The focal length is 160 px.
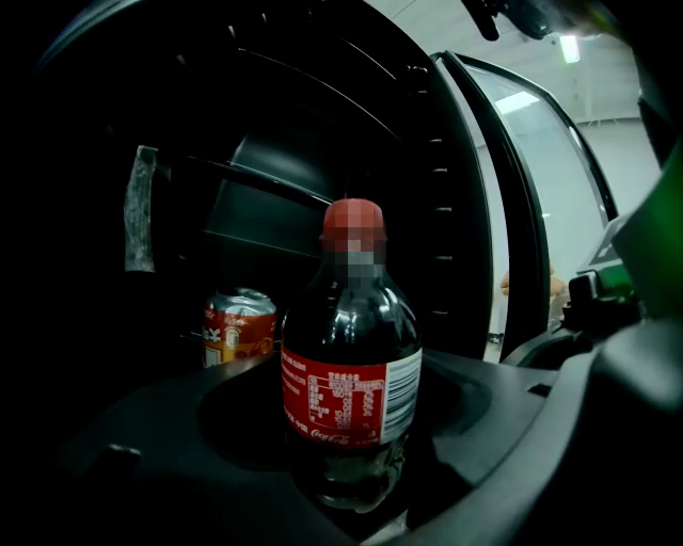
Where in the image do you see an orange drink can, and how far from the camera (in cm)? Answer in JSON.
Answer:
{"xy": [240, 324], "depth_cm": 10.2}

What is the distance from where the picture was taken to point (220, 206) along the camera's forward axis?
23.7 centimetres

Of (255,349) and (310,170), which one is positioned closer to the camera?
(255,349)

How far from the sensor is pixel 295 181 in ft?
1.049

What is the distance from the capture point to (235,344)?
0.319ft

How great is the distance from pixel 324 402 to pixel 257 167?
14.90 inches

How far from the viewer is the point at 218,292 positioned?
0.369 ft

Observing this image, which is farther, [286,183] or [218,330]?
[286,183]

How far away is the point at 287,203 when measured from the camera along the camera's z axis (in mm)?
310

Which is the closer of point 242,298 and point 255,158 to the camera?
point 242,298

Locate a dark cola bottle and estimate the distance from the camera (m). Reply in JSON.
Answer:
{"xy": [351, 363], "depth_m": 0.056}

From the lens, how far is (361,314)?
65 millimetres

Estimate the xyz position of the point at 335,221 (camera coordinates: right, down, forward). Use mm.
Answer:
(-4, -28, 84)

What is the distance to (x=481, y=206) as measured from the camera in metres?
0.154

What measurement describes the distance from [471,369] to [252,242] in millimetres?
327

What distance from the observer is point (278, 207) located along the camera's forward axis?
300mm

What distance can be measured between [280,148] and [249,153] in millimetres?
72

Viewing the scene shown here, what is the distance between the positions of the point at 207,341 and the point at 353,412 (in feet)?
0.366

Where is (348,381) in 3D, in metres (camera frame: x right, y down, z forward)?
(0.002, 0.041, 0.054)
